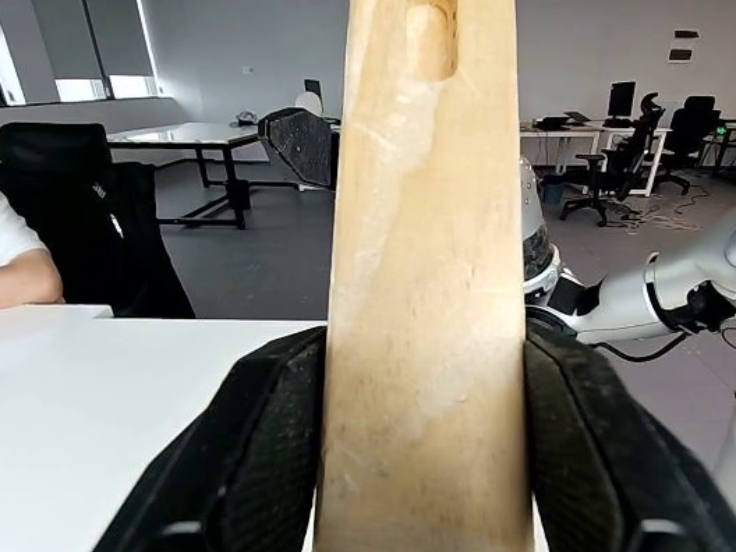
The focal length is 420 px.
Prompt: The surface at (689, 259) or the surface at (345, 237), farther from camera?
Response: The surface at (689, 259).

Prompt: The surface at (570, 377) or the surface at (393, 145), farther from camera?
Response: The surface at (393, 145).

Prompt: The surface at (484, 427) — depth? A rough figure will do.
Response: 75 millimetres.

Prompt: distance camera the surface at (293, 515)
A rough figure will do.
Response: 69 millimetres.

Prompt: How far would I have to move to get from the surface at (345, 237) to the surface at (484, 427) in a straight line? A rough figure will do.
Response: 46 millimetres.

Prompt: The surface at (255, 421) from the surface at (689, 259), distance? A rough figure will do.
Response: 374 millimetres.

